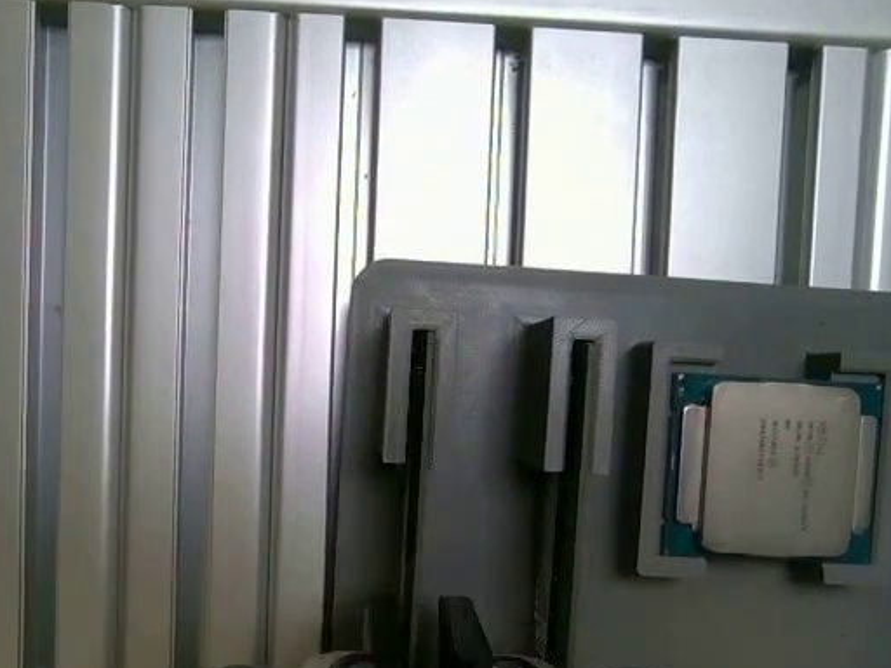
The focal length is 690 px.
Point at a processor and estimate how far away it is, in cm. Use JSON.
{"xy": [778, 465], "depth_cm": 16.4}
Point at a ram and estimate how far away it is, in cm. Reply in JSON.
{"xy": [415, 465], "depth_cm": 16.3}
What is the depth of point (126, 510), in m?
0.18
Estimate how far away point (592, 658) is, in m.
0.18
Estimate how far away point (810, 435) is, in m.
0.16
